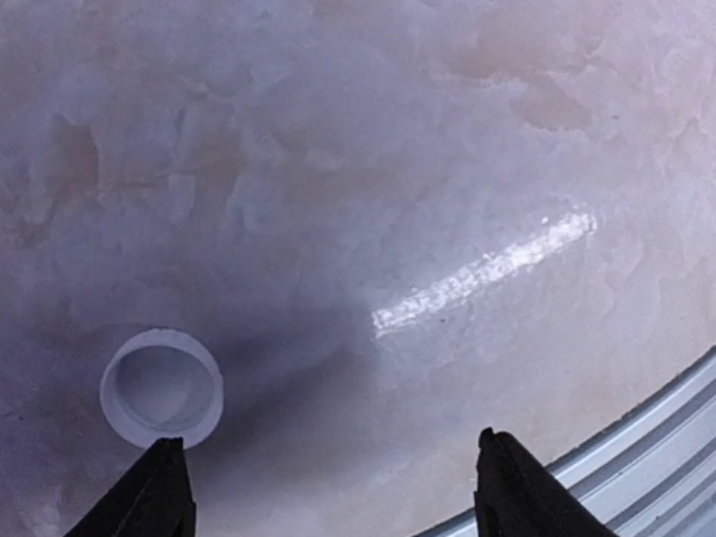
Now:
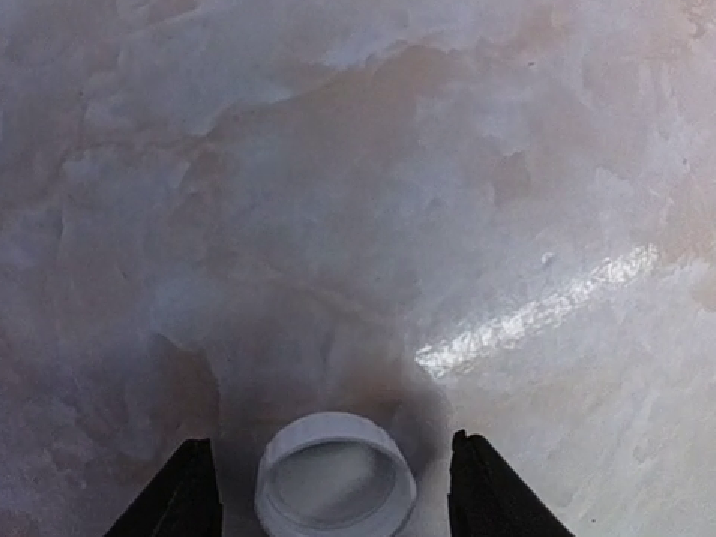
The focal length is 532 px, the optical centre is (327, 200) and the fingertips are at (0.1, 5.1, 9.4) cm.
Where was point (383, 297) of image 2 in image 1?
[223, 82]
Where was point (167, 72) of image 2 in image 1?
out of view
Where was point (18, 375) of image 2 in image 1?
out of view
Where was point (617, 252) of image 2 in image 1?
[427, 61]
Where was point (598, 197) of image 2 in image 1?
[405, 17]
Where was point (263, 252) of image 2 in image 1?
[135, 49]
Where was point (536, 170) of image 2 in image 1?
out of view
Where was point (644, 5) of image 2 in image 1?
out of view
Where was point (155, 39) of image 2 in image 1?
out of view
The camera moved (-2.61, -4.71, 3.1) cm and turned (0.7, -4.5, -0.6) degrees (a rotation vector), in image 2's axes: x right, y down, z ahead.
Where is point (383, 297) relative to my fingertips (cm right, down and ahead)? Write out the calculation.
In image 1: (223, 82)
Lens distortion: small
Corrected for the turn = (223, 82) rotated by (-0.7, 4.5, 0.6) degrees = (267, 89)
Parallax in y = 89 - 297 = -208 px
Pixels from centre = 89 - 200 = -111 px
Depth = (focal length * move down - pixels from centre * move ahead) / parallax = (532 * (-4.71) - (-111) * 3.1) / (-208) = (-2505.72 - (-344.1)) / (-208) = -2161.62 / (-208) = 10.4 cm
Right of the camera = (x - centre x) * depth / focal length = (383 - 327) * 10.4 / 532 = 1.1 cm
Down from the camera = (y - centre y) * depth / focal length = (297 - 200) * 10.4 / 532 = 1.9 cm
Offset = (right, down, depth) - fingertips = (1.1, 1.9, 10.4) - (0.1, 5.1, 9.4) = (1.0, -3.2, 1.0) cm
Would the fingertips close on that exact spot? no
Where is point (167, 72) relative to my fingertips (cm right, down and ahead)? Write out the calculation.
In image 1: out of view, so can't triangulate
Depth by eye ~ 9.6 cm
Right of the camera = (x - centre x) * depth / focal length = (167 - 327) * 9.6 / 532 = -2.9 cm
Down from the camera = (y - centre y) * depth / focal length = (72 - 200) * 9.6 / 532 = -2.3 cm
Offset = (right, down, depth) - fingertips = (-2.9, -2.3, 9.6) - (0.1, 5.1, 9.4) = (-3.0, -7.4, 0.2) cm
Would the fingertips close on that exact spot? no
